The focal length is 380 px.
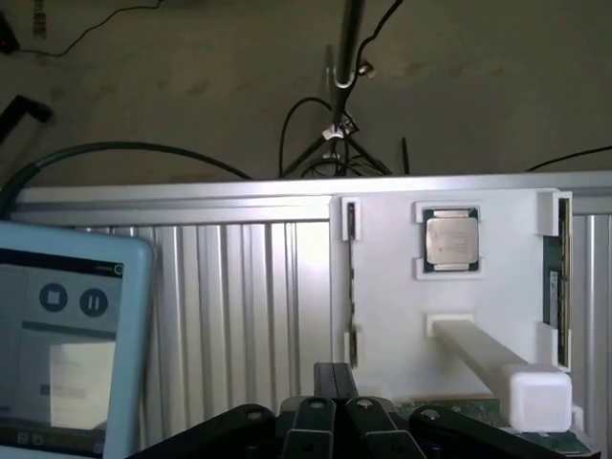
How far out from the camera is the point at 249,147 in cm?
117.2

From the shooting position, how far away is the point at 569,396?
0.180 m

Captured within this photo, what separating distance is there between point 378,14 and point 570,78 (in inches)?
24.58

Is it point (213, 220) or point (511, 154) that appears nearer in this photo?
point (213, 220)

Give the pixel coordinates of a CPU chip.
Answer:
(452, 240)

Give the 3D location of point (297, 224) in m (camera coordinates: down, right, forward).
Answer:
(-0.009, -0.007, 0.332)

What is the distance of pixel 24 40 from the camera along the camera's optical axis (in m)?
1.197

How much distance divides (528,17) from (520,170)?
476 millimetres

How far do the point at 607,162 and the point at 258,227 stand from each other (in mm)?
1274

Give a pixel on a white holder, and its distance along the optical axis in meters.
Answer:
(392, 286), 0.323 meters

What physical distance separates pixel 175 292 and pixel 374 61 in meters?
1.067

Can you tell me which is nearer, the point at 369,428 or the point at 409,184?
the point at 369,428

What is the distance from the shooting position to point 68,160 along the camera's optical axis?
1196mm

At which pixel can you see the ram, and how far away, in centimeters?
[554, 272], 30.4 centimeters

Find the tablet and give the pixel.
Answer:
(57,334)

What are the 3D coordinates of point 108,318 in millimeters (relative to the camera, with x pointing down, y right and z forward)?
(70, -162, 308)

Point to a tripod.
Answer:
(340, 124)

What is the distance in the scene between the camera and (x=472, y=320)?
317mm

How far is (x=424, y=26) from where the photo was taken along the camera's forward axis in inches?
45.70

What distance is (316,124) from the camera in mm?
1164

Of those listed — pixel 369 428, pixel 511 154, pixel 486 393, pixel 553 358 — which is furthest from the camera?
pixel 511 154

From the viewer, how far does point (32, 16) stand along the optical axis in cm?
119.6
